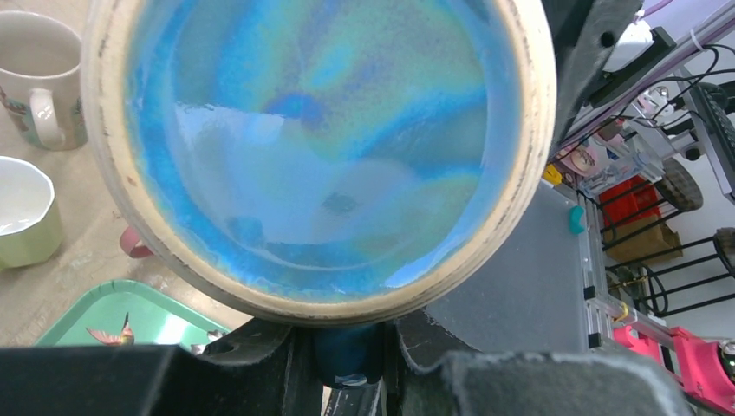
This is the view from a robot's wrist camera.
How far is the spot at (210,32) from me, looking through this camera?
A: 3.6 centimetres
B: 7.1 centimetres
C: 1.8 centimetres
B
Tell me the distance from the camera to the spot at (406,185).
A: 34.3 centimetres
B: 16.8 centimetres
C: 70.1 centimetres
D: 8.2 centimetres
D
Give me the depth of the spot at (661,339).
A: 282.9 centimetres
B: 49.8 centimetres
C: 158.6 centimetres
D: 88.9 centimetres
D
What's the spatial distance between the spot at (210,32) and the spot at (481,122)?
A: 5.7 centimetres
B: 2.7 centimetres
A
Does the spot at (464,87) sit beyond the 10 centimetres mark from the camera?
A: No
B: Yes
A
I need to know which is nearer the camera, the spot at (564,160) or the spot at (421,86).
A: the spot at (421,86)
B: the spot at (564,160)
A
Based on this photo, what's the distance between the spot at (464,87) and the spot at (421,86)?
0.9 centimetres
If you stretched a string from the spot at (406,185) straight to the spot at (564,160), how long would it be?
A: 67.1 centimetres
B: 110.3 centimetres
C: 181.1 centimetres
B
